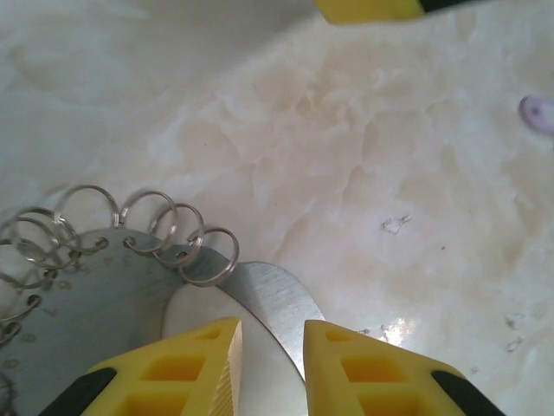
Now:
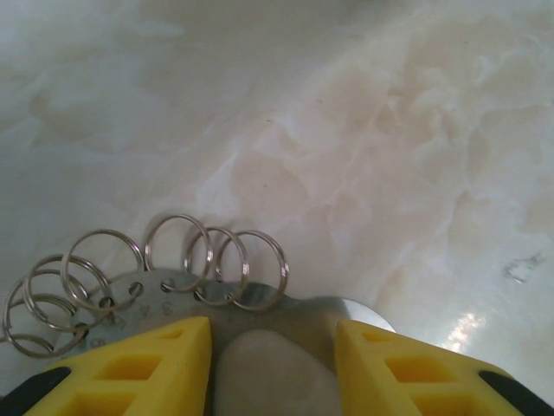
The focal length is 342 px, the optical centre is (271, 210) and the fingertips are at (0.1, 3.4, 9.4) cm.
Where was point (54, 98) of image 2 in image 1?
[29, 53]
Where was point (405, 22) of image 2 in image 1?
[325, 36]
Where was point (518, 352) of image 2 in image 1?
[386, 282]
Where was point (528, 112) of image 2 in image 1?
[409, 114]
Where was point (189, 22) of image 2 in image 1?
[154, 10]
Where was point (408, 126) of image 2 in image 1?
[320, 112]
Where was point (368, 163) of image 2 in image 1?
[287, 137]
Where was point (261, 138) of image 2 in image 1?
[205, 108]
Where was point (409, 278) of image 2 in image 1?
[311, 225]
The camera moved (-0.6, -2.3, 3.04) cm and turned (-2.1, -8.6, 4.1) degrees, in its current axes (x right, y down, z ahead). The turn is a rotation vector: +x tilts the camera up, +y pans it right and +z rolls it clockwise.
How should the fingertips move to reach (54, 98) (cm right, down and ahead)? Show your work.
Match in image 1: (29, 53)
Lens distortion: small
Corrected for the turn = (29, 53) rotated by (2.1, 8.6, -4.1) degrees = (86, 67)
Parallax in x = 86 - 54 = 32 px
Pixels from centre = 86 - 271 = -185 px
Depth = (focal length × move right - pixels from centre × move ahead) / parallax = (342 × (-0.6) - (-185) × 3.04) / 32 = (-205.2 - (-562.4)) / 32 = 357.2 / 32 = 11.2 cm
Right of the camera = (x - centre x) × depth / focal length = (54 - 271) × 11.2 / 342 = -7.1 cm
Down from the camera = (y - centre y) × depth / focal length = (98 - 210) × 11.2 / 342 = -3.7 cm
Offset = (right, down, depth) - fingertips = (-7.1, -3.7, 11.2) - (0.1, 3.4, 9.4) = (-7.2, -7.1, 1.8) cm
If I closed now, would that point be between the fingertips? no
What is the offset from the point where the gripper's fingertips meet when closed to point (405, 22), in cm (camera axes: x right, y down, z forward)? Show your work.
Match in image 1: (325, 36)
Lens distortion: small
Corrected for the turn = (325, 36) rotated by (2.1, 8.6, -4.1) degrees = (367, 8)
Parallax in x = 367 - 405 = -38 px
Pixels from centre = 367 - 271 = 96 px
Depth = (focal length × move right - pixels from centre × move ahead) / parallax = (342 × (-0.6) - 96 × 3.04) / (-38) = (-205.2 - 291.84) / (-38) = -497.04 / (-38) = 13.1 cm
Right of the camera = (x - centre x) × depth / focal length = (405 - 271) × 13.1 / 342 = 5.1 cm
Down from the camera = (y - centre y) × depth / focal length = (22 - 210) × 13.1 / 342 = -7.2 cm
Offset = (right, down, depth) - fingertips = (5.1, -7.2, 13.1) - (0.1, 3.4, 9.4) = (5.0, -10.6, 3.7) cm
If I closed now, would that point be between the fingertips? no
